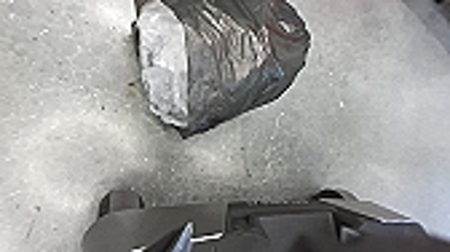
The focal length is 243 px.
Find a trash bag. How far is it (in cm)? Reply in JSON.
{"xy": [229, 60], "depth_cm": 40.7}
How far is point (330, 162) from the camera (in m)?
0.83
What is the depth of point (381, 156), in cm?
96.1
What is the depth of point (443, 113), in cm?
119.9
